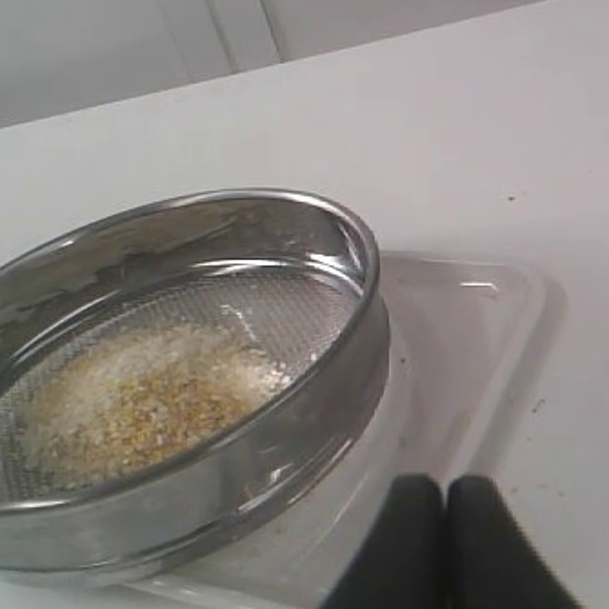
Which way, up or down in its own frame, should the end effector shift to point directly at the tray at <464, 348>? In the tool frame, pointing straight at the tray at <464, 348> requires the gripper to move down.
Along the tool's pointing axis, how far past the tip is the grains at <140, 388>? 23 cm ahead.
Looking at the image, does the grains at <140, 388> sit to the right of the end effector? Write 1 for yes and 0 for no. 0
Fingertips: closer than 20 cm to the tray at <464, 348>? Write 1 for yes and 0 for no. 0
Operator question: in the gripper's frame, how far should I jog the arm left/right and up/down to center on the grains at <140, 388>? The gripper should go 11 cm to the left and 8 cm down.
